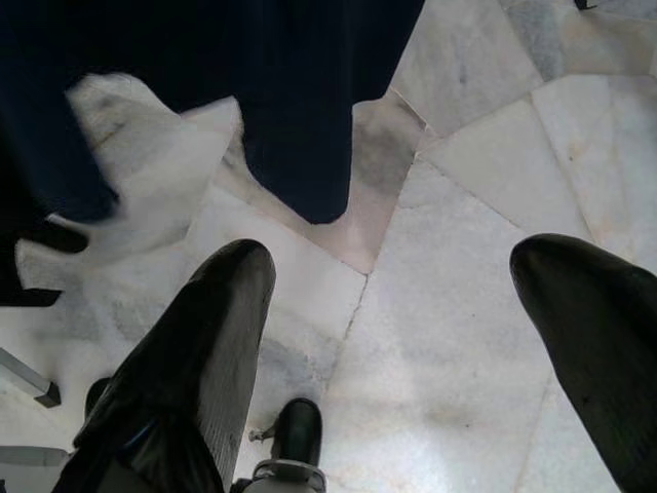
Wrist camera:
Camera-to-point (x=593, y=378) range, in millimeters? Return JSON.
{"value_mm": 74}
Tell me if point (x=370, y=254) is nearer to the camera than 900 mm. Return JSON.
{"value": true}
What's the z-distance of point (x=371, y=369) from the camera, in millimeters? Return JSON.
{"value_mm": 647}
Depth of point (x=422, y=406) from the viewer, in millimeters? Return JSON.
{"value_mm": 637}
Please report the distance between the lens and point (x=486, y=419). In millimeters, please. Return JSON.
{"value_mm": 633}
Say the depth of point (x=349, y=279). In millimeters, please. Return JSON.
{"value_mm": 675}
